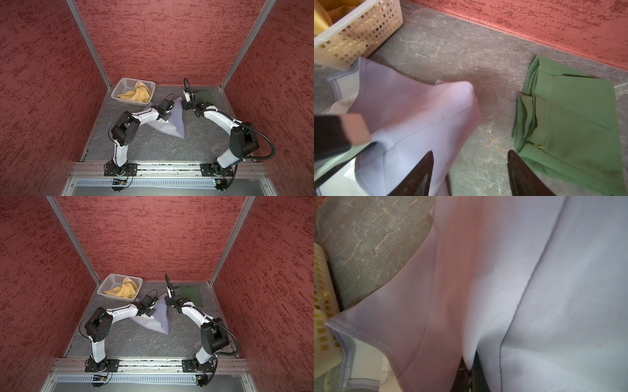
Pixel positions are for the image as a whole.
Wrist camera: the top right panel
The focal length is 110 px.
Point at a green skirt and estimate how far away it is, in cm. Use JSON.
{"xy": [569, 118], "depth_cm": 23.5}
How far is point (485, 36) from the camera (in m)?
0.334
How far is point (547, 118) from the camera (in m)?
0.232
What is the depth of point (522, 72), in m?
0.302
